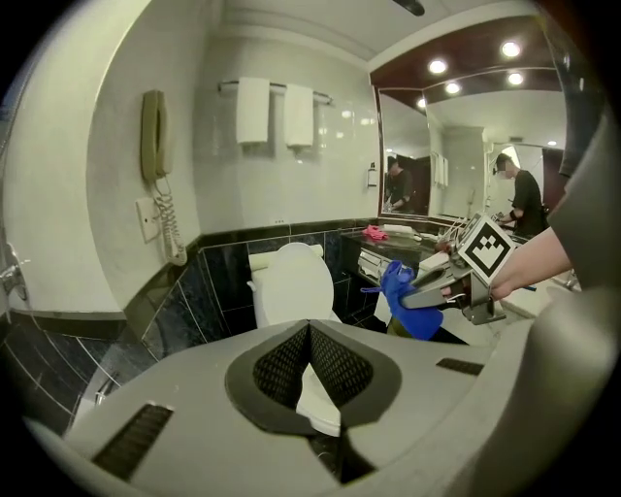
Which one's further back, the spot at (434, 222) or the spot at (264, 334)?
the spot at (434, 222)
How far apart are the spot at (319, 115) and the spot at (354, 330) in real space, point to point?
approximately 1.002 m
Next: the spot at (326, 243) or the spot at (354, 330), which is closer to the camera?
the spot at (354, 330)
